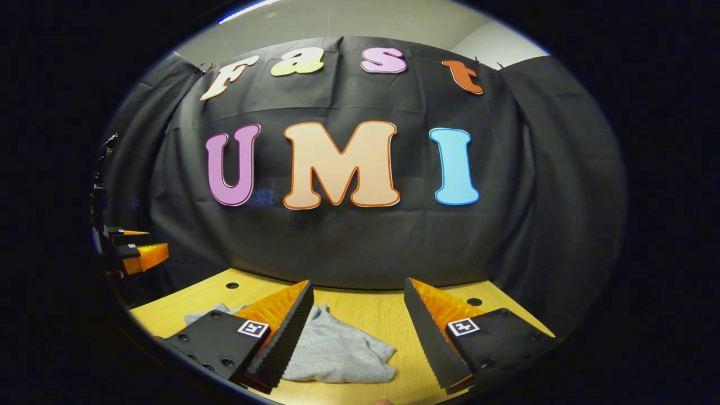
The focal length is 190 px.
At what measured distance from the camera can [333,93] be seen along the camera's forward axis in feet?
1.78

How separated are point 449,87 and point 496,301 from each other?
0.98 metres

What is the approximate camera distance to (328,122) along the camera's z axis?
54.2cm

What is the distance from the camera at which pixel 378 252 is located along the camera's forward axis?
54.9 centimetres

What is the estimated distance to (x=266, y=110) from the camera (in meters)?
0.52

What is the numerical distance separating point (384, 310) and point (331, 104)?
30.89 inches

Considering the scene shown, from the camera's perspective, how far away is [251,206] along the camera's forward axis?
54.9 centimetres

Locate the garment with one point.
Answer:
(337, 351)

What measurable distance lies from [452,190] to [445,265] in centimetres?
28.6

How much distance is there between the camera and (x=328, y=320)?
1.194 ft

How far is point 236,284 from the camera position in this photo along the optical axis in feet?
1.73

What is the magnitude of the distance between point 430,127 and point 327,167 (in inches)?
15.69

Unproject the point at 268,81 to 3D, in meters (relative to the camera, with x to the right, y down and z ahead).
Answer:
(-0.392, -0.607, 0.510)

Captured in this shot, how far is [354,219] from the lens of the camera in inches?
21.68

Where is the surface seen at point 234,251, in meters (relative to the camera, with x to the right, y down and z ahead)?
(-0.509, 0.205, 0.582)
